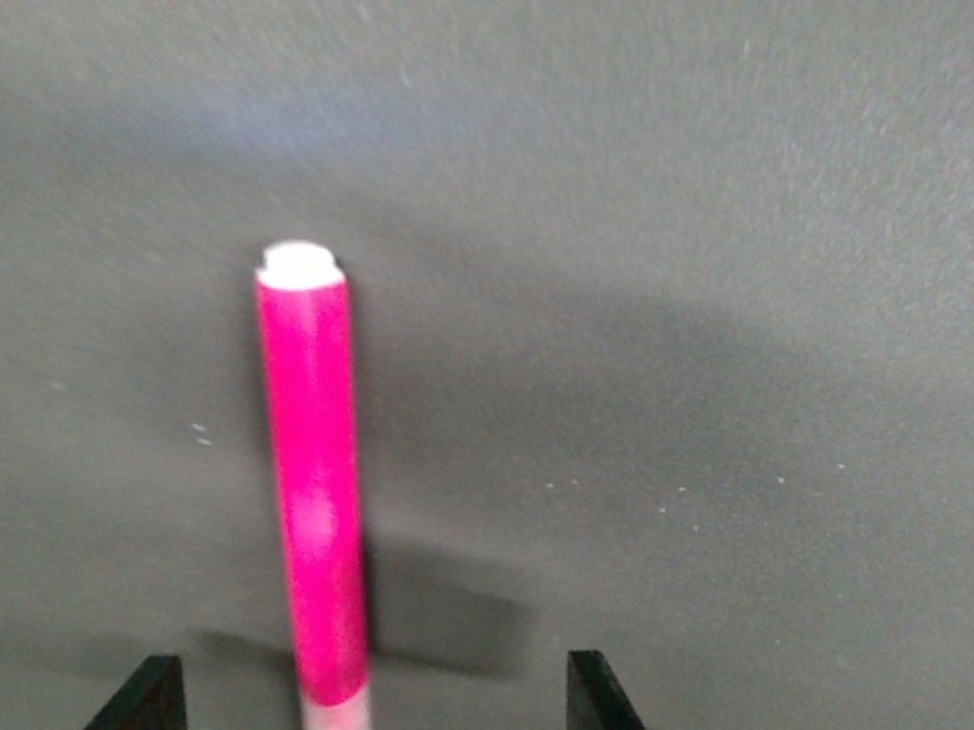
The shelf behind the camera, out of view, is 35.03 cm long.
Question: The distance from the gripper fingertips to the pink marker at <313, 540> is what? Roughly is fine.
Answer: 49 mm

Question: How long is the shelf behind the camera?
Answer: 35.03 cm

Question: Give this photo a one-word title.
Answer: Marker

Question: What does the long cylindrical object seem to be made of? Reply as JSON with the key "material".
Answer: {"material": "plastic"}

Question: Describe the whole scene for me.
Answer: A bright pink marker-like cylinder with a white end lies on a plain dark grey surface marked with a few pale specks. Soft shadows fall around it, and the dark tips of a gripper show at the bottom edge. The picture is slightly blurry.

